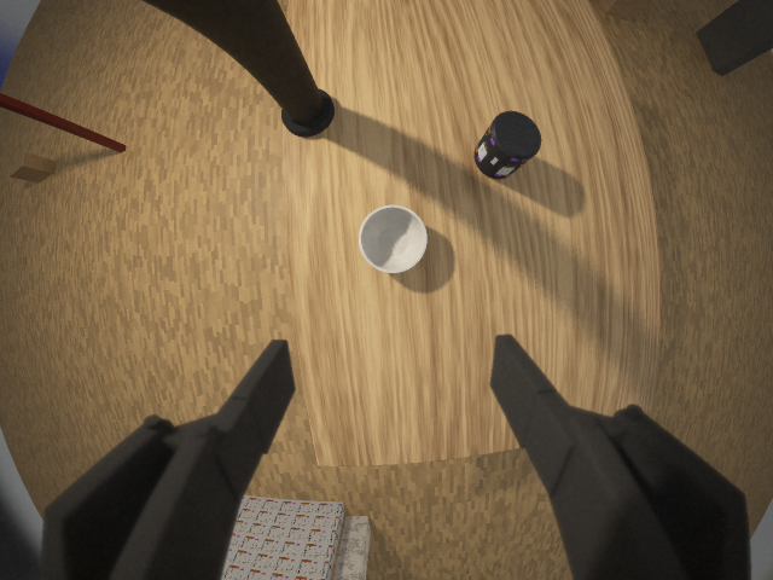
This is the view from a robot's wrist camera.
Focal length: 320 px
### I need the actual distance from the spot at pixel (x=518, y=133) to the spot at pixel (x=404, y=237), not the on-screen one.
23.0 centimetres.

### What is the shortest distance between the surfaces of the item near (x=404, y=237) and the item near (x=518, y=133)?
13.5 centimetres.

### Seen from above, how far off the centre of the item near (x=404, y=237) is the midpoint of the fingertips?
7.8 centimetres.

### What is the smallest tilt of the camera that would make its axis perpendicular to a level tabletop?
4°.

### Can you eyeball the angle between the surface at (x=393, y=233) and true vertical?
89°.

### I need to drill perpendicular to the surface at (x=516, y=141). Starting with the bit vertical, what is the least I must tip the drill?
0°.

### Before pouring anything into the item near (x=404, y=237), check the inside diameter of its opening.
8.9 centimetres.

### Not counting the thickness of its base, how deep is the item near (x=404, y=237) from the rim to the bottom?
4.6 centimetres.

